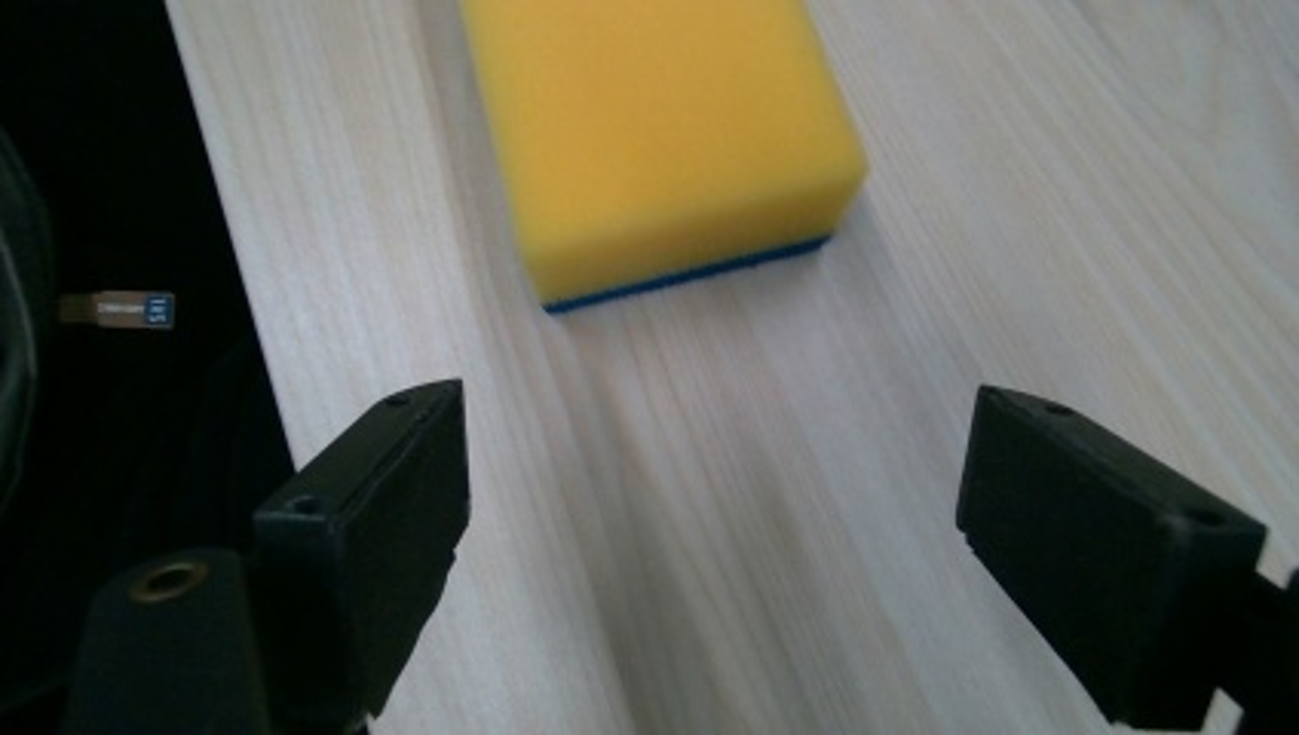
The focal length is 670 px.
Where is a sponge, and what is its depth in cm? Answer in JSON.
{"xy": [660, 130], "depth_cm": 12.9}
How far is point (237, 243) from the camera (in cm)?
15.9
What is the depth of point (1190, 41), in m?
0.175
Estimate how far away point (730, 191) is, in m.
0.127
